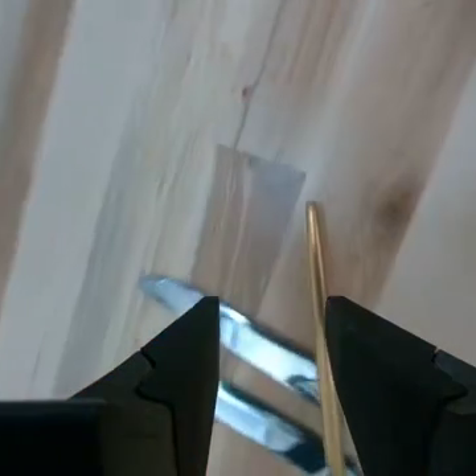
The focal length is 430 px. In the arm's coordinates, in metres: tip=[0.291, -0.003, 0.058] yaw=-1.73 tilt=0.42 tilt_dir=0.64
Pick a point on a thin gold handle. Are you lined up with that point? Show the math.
Thin gold handle: at (316, 286)
Spot straight below the gripper: (311, 278)
Gap right in the image ≈ 0.002 m
Gap up in the image ≈ -0.003 m
Image right, in the arm's axes = (cos(yaw), sin(yaw)) = (cos(-1.73), sin(-1.73)) = (-0.159, -0.987)
Image up, in the arm's axes = (-sin(yaw), cos(yaw)) = (0.987, -0.159)
Move = gap right × image right + gap up × image up = 0.002 × (-0.159, -0.987) + (-0.003) × (0.987, -0.159) = (-0.003, -0.001) m
Target = tip + move = (0.291, -0.003) + (-0.003, -0.001) = (0.288, -0.004) m
Distance to move = √((-0.003)² + (-0.001)²) = 0.003 m
Lined up (within 0.02 m)? 0.003 < 0.02, so yes
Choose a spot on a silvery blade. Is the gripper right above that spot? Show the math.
Silvery blade: at (250, 340)
Spot straight below the gripper: (311, 278)
Gap right in the image ≈ -0.026 m
Gap up in the image ≈ -0.028 m
Image right, in the arm's axes = (cos(yaw), sin(yaw)) = (cos(-1.73), sin(-1.73)) = (-0.159, -0.987)
Image up, in the arm's axes = (-sin(yaw), cos(yaw)) = (0.987, -0.159)
Move = gap right × image right + gap up × image up = -0.026 × (-0.159, -0.987) + (-0.028) × (0.987, -0.159) = (-0.024, 0.030) m
Target = tip + move = (0.291, -0.003) + (-0.024, 0.030) = (0.267, 0.027) m
Distance to move = √((-0.024)² + 0.030²) = 0.038 m
Lined up (within 0.02 m)? 0.038 ≥ 0.02, so no
